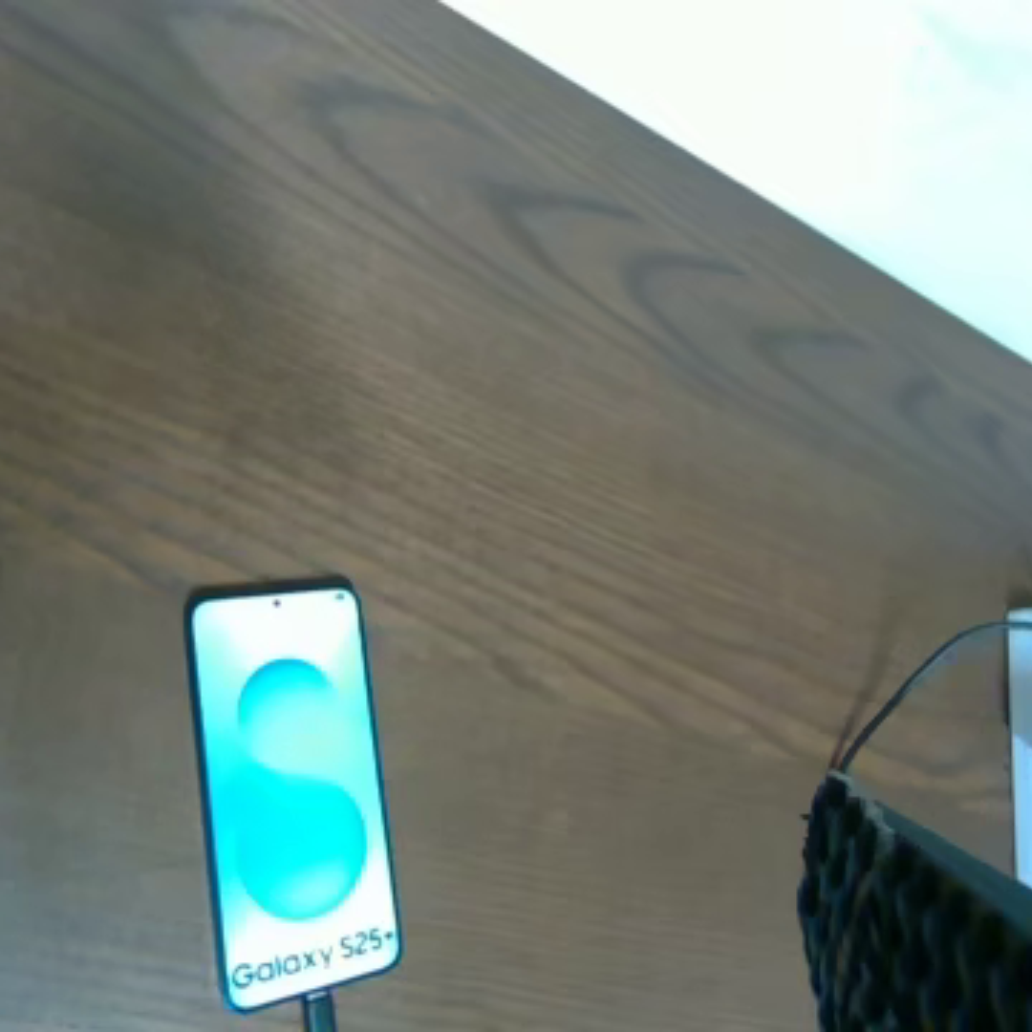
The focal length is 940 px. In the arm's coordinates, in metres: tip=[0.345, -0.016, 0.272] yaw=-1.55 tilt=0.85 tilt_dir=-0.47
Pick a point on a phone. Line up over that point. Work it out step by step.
Phone: pixel (285, 718)
Going straight down, the gripper lands at: (20, 789)
Error right in the image ~ 0.097 m
Error up in the image ~ 0.028 m
Image right, in the arm's axes = (cos(yaw), sin(yaw)) = (cos(-1.55), sin(-1.55)) = (0.021, -1.000)
Image up, in the arm's axes = (-sin(yaw), cos(yaw)) = (1.000, 0.021)
Move = error right * image right + error up * image up = 0.097 * (0.021, -1.000) + 0.028 * (1.000, 0.021) = (0.030, -0.096) m
New position = tip + move = (0.345, -0.016) + (0.030, -0.096) = (0.375, -0.112) m
Distance to move = sqrt(0.030**2 + (-0.096)**2) = 0.101 m
Lined up already (within 0.02 m)? 0.101 >= 0.02, so no
